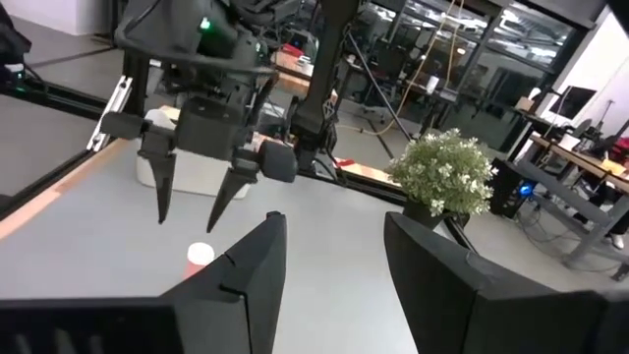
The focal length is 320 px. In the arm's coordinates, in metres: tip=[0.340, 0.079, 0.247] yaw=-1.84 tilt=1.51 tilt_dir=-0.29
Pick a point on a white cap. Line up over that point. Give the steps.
White cap: at (200, 250)
Where the gripper would land: below the picture
Gap right in the picture ≈ -0.079 m
Gap up in the picture ≈ 0.212 m
Picture right, in the arm's axes = (cos(yaw), sin(yaw)) = (cos(-1.84), sin(-1.84)) = (-0.266, -0.964)
Picture up, in the arm's axes = (-sin(yaw), cos(yaw)) = (0.964, -0.266)
Move = gap right * picture right + gap up * picture up = -0.079 * (-0.266, -0.964) + 0.212 * (0.964, -0.266) = (0.225, 0.020) m
New position = tip + move = (0.340, 0.079) + (0.225, 0.020) = (0.565, 0.099) m
Distance to move = sqrt(0.225^2 + 0.020^2) = 0.226 m
Lined up before moving (within 0.02 m)? 0.226 >= 0.02, so no
